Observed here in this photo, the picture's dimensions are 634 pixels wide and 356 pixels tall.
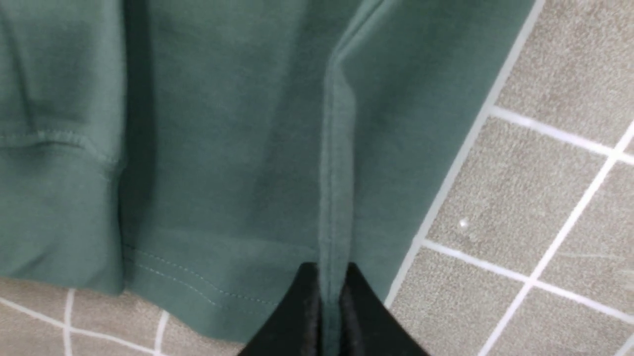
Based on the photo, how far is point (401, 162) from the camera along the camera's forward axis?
13.9cm

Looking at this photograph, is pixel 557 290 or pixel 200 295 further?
pixel 200 295

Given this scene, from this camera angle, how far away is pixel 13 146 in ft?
0.50

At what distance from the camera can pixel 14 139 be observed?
5.91 inches

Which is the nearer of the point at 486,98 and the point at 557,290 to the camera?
the point at 486,98

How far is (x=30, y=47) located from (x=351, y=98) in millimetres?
100

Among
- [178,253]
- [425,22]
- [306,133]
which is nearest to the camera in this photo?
[425,22]

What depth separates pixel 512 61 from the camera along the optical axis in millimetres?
123

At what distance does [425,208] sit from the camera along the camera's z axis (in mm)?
145

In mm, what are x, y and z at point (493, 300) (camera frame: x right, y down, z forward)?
(60, 41, 156)

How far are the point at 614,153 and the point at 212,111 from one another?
4.75 inches

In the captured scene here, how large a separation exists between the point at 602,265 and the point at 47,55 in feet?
0.61

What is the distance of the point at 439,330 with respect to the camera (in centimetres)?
16.4

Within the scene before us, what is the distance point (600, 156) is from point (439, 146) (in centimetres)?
4.6

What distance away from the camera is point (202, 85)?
140mm

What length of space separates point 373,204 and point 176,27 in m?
0.08

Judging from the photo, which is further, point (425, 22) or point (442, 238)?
point (442, 238)

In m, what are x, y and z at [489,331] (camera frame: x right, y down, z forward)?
(0.061, 0.053, 0.161)

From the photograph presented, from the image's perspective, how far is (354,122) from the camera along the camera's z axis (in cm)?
13.5

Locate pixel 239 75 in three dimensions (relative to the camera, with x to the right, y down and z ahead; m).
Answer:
(-0.024, -0.033, 0.137)

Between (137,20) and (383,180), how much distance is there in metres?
0.09

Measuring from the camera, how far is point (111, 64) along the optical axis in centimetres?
13.7

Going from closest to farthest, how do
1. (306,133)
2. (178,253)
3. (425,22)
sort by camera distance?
1. (425,22)
2. (306,133)
3. (178,253)
